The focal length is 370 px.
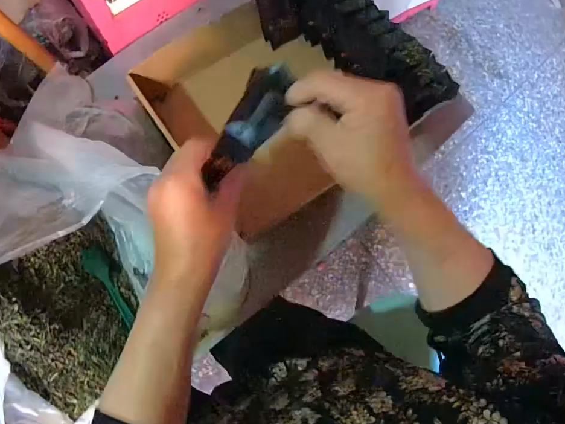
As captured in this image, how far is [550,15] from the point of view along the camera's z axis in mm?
1489

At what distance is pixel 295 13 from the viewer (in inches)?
19.35

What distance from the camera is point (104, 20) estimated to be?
483 mm

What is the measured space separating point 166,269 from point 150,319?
0.041 metres

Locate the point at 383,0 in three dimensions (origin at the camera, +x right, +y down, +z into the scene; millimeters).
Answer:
(334, -661, 1003)

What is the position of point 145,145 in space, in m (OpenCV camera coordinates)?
(-0.163, -0.081, 0.419)

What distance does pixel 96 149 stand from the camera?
1.192ft

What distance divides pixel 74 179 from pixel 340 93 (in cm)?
29.6

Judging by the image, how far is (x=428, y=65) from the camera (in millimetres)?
406

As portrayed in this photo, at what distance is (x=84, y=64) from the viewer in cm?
76.5

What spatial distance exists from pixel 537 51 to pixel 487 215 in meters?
1.018

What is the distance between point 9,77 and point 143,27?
441mm

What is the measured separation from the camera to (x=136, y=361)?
0.251m

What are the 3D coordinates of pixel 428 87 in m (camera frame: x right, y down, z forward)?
(0.179, -0.150, 0.407)

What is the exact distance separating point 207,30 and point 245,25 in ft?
0.196

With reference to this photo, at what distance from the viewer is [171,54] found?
1.500 ft

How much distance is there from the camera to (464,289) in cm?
28.6

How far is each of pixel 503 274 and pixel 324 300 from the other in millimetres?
723
